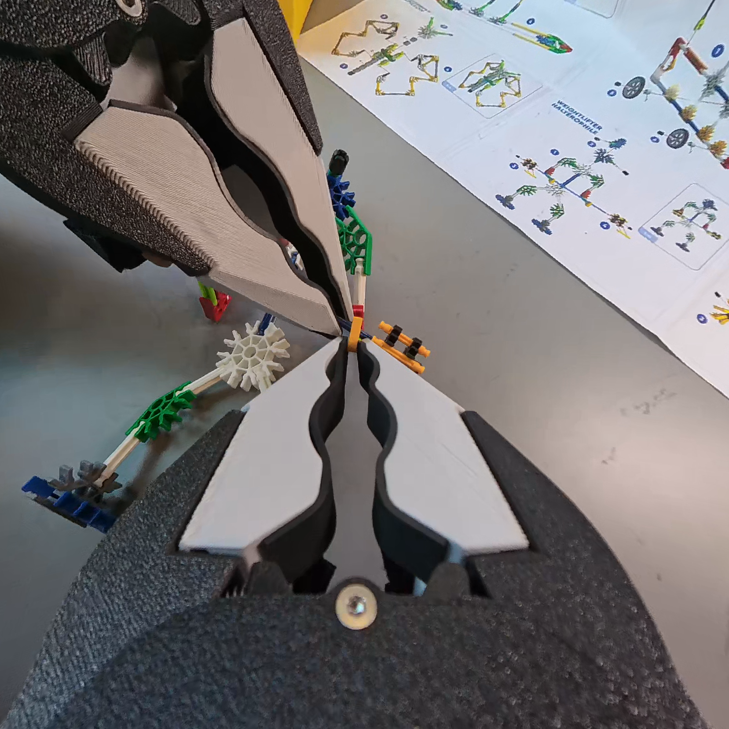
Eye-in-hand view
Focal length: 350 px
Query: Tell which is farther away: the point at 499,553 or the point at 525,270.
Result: the point at 525,270
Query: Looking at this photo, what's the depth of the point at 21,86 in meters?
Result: 0.077 m
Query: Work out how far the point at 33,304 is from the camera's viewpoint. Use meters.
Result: 0.203 m
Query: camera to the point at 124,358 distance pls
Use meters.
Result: 0.193 m
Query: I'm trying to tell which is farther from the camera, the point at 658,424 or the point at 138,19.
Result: the point at 658,424
